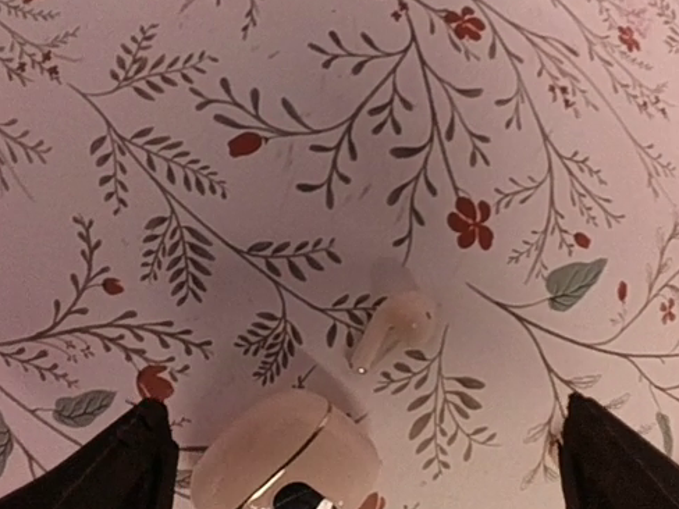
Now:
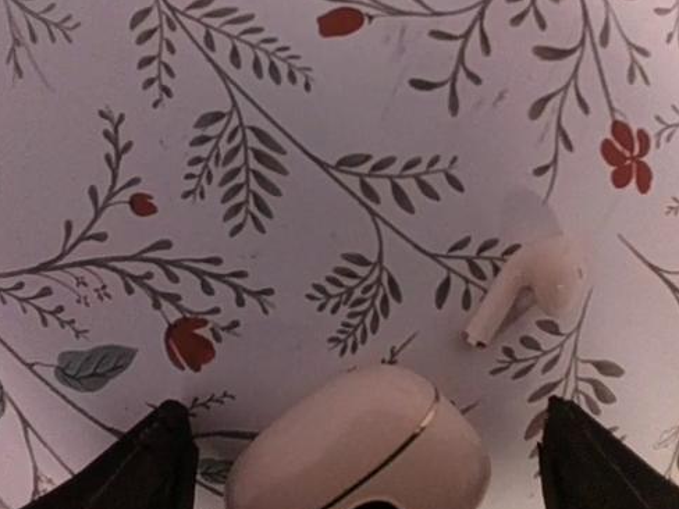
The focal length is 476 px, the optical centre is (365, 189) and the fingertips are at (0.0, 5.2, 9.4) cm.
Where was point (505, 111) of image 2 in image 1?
[369, 201]
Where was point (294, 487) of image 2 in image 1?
[237, 479]
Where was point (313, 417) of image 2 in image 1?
[247, 428]
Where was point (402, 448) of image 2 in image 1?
[308, 443]
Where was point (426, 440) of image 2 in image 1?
[324, 436]
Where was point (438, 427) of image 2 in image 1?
[332, 428]
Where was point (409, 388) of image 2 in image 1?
[310, 403]
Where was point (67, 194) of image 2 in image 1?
[54, 280]
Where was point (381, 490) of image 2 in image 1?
[298, 474]
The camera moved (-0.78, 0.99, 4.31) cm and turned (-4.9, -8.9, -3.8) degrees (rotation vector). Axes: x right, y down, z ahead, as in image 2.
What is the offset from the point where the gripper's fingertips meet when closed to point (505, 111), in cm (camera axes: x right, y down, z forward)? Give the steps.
Match in image 1: (369, 201)
Lens distortion: too large to triangulate
Depth by eye ≈ 10.7 cm
Right of the camera ≈ 3.3 cm
Down from the camera ≈ -1.8 cm
Offset = (right, down, depth) - fingertips = (3.3, -1.8, 10.7) - (0.0, 5.2, 9.4) = (3.3, -7.0, 1.3) cm
Is that point where the fingertips would close? no
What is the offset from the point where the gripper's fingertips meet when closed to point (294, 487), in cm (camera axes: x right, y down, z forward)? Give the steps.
Match in image 1: (237, 479)
Lens distortion: too large to triangulate
Depth by eye ≈ 7.7 cm
Right of the camera ≈ -1.3 cm
Down from the camera ≈ 5.6 cm
Offset = (right, down, depth) - fingertips = (-1.3, 5.6, 7.7) - (0.0, 5.2, 9.4) = (-1.3, 0.4, -1.7) cm
Is that point where the fingertips would close? yes
